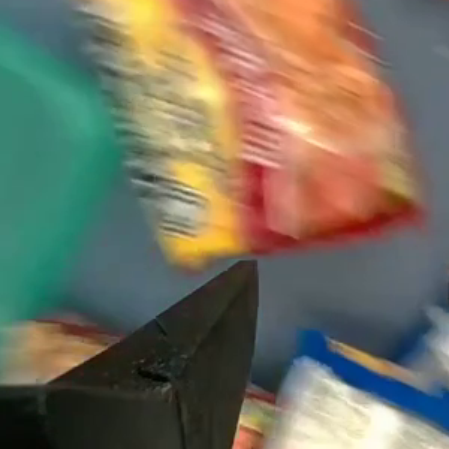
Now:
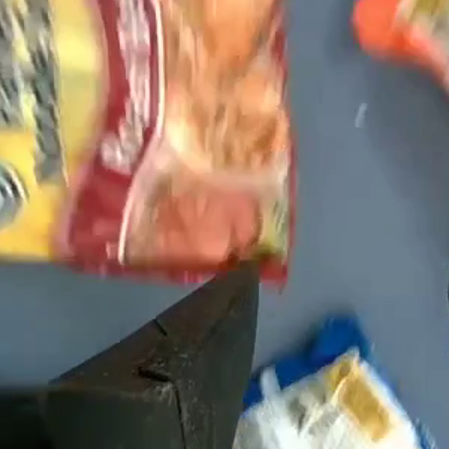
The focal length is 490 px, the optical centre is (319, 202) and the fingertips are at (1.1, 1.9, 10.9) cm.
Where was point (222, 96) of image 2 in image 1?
[320, 84]
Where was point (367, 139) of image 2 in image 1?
out of view
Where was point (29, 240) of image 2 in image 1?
[223, 237]
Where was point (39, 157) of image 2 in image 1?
[212, 174]
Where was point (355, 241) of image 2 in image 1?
out of view
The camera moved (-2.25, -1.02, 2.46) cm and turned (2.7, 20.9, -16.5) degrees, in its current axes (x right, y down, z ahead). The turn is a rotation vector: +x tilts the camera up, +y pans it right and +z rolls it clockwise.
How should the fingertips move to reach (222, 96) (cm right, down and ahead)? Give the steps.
In image 1: (320, 84)
Lens distortion: small
With the camera's turn undone = (320, 84) rotated by (-2.7, -20.9, 16.5) degrees = (170, 81)
Shift in x = 170 − 222 = -52 px
Pixels from centre = 170 − 319 = -149 px
Depth = (focal length × move right − pixels from centre × move ahead) / shift = (490 × (-2.25) − (-149) × 2.46) / (-52) = (-1102.5 − (-366.54)) / (-52) = -735.96 / (-52) = 14.2 cm
Right of the camera = (x − centre x) × depth / focal length = (222 − 319) × 14.2 / 490 = -2.8 cm
Down from the camera = (y − centre y) × depth / focal length = (96 − 202) × 14.2 / 490 = -3.1 cm
From the fingertips = (right, down, depth) − fingertips = (-2.8, -3.1, 14.2) − (1.1, 1.9, 10.9) = (-3.9, -5.0, 3.3) cm
Would the fingertips close on that exact spot? no
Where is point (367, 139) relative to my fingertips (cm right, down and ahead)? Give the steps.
In image 1: out of view, so can't triangulate
Depth by eye ≈ 19.9 cm
Right of the camera = (x − centre x) × depth / focal length = (367 − 319) × 19.9 / 490 = 1.9 cm
Down from the camera = (y − centre y) × depth / focal length = (139 − 202) × 19.9 / 490 = -2.6 cm
From the fingertips = (right, down, depth) − fingertips = (1.9, -2.6, 19.9) − (1.1, 1.9, 10.9) = (0.8, -4.5, 9.0) cm
Would the fingertips close on that exact spot? no
